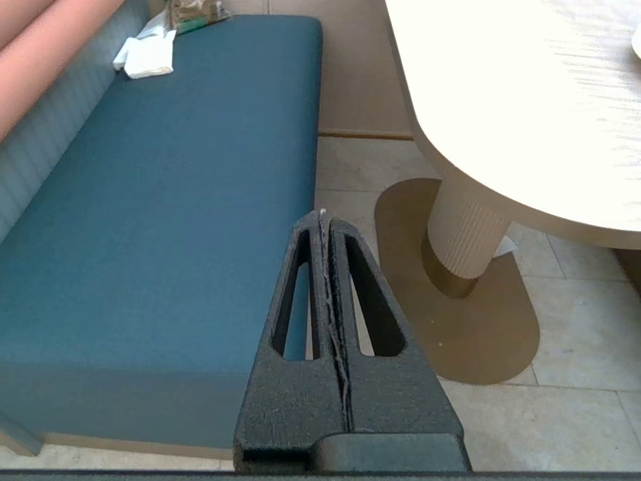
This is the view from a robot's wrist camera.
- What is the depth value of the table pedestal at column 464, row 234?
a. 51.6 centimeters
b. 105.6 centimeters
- b
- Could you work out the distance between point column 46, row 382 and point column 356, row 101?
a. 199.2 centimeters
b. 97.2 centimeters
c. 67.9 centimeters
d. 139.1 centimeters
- d
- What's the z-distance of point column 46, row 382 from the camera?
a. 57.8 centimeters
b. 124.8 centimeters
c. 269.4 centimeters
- a
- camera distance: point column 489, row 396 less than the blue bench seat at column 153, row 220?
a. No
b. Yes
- a
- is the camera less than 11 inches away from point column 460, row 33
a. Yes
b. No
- b
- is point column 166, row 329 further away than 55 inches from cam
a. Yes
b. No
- b
